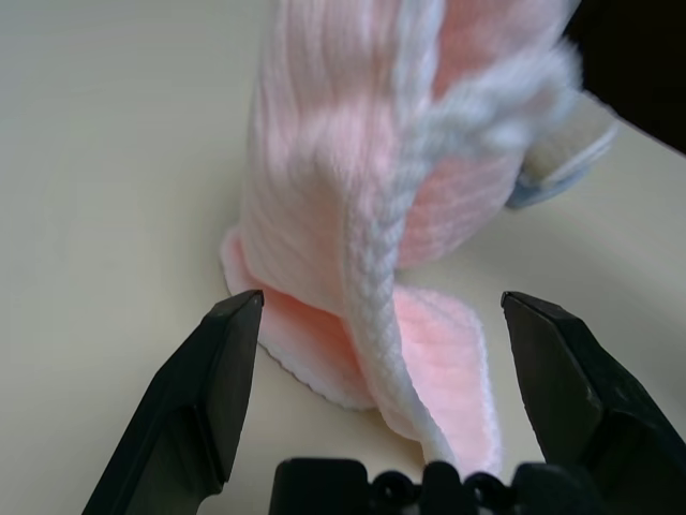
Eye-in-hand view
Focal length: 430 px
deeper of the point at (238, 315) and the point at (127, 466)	point at (238, 315)
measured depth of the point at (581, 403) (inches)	3.1
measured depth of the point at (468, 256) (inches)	13.7
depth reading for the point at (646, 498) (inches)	2.7
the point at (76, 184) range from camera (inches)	11.9
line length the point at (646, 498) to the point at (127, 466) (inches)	3.2
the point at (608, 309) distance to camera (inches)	13.6
